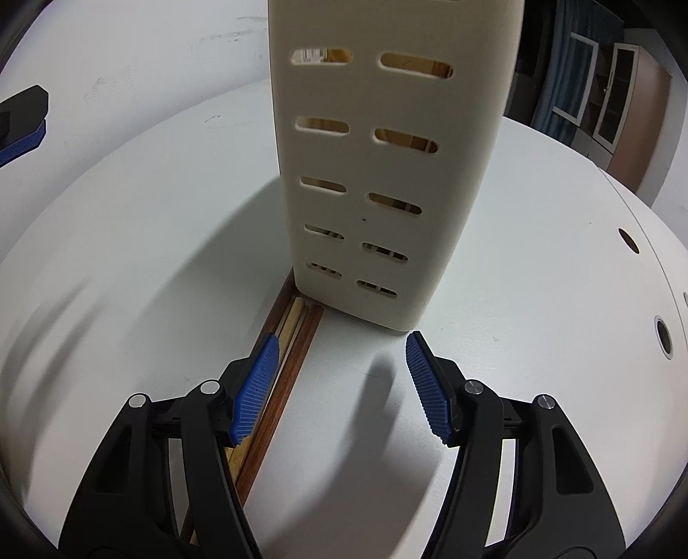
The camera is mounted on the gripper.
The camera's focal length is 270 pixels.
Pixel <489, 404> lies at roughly 6.5 centimeters from the camera.
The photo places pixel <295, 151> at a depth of 8.4 centimeters.
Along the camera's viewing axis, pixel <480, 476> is 4.0 centimeters out.
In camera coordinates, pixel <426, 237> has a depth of 9.0 centimeters.
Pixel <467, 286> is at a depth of 16.5 centimeters.
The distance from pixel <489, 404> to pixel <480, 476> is 2.8 centimeters.
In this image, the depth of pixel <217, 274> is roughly 16.4 centimeters.
